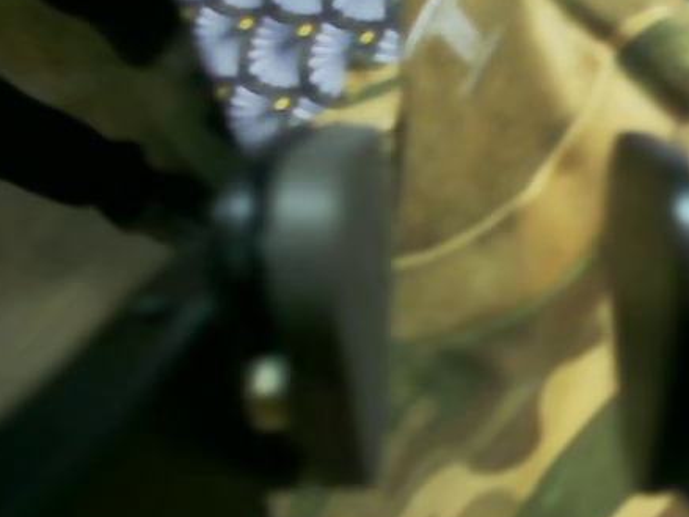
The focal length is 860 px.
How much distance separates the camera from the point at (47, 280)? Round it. 140 cm
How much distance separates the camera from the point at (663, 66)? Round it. 22 cm
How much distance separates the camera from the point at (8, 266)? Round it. 144 cm
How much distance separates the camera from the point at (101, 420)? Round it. 7 cm
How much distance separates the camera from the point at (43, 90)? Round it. 143 cm
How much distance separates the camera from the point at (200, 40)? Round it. 34 cm
